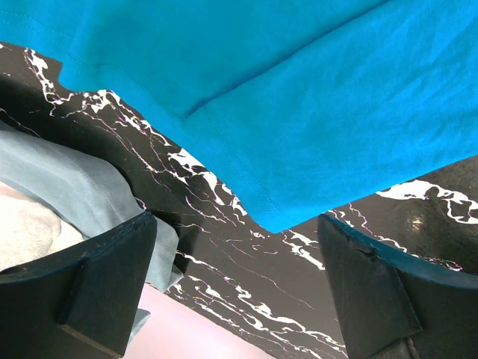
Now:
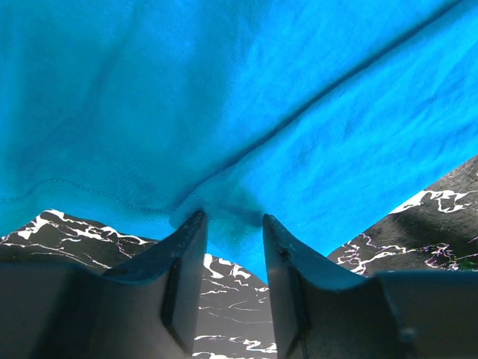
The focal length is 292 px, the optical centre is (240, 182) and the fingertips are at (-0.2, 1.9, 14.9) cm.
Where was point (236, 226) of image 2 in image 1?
[230, 150]
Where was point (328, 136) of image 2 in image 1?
[319, 82]
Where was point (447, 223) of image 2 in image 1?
[460, 237]
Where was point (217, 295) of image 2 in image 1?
[218, 223]
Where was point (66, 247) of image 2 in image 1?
[117, 129]
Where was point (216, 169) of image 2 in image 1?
[224, 89]
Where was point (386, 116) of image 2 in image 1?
[378, 74]
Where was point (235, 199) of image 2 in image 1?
[234, 122]
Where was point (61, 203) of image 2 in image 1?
[118, 88]
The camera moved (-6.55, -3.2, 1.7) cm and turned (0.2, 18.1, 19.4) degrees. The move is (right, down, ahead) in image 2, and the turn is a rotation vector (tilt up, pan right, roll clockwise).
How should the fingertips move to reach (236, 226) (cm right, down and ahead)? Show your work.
In image 1: (230, 150)
Lens distortion: small
With the camera's turn undone = (230, 150) rotated by (-0.2, -18.1, -19.4) degrees = (124, 171)
Parallax in x = 124 - 236 = -112 px
Pixels from centre = 124 - 240 = -116 px
Depth = (focal length * move right - pixels from centre * move ahead) / parallax = (292 * (-6.55) - (-116) * 1.7) / (-112) = (-1912.6 - (-197.2)) / (-112) = -1715.4 / (-112) = 15.3 cm
Right of the camera = (x - centre x) * depth / focal length = (236 - 240) * 15.3 / 292 = -0.2 cm
Down from the camera = (y - centre y) * depth / focal length = (226 - 182) * 15.3 / 292 = 2.3 cm
Offset = (right, down, depth) - fingertips = (-0.2, 2.3, 15.3) - (-0.2, 1.9, 14.9) = (0.0, 0.4, 0.4) cm
If I closed now, would that point be between the fingertips? yes
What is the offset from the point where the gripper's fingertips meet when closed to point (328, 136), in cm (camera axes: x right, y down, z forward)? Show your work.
In image 1: (319, 82)
Lens distortion: small
With the camera's turn undone = (319, 82) rotated by (-0.2, -18.1, -19.4) degrees = (190, 80)
Parallax in x = 190 - 328 = -138 px
Pixels from centre = 190 - 240 = -50 px
Depth = (focal length * move right - pixels from centre * move ahead) / parallax = (292 * (-6.55) - (-50) * 1.7) / (-138) = (-1912.6 - (-85)) / (-138) = -1827.6 / (-138) = 13.2 cm
Right of the camera = (x - centre x) * depth / focal length = (328 - 240) * 13.2 / 292 = 4.0 cm
Down from the camera = (y - centre y) * depth / focal length = (136 - 182) * 13.2 / 292 = -2.1 cm
Offset = (right, down, depth) - fingertips = (4.0, -2.1, 13.2) - (-0.2, 1.9, 14.9) = (4.2, -4.0, -1.7) cm
If I closed now, would that point be between the fingertips? no
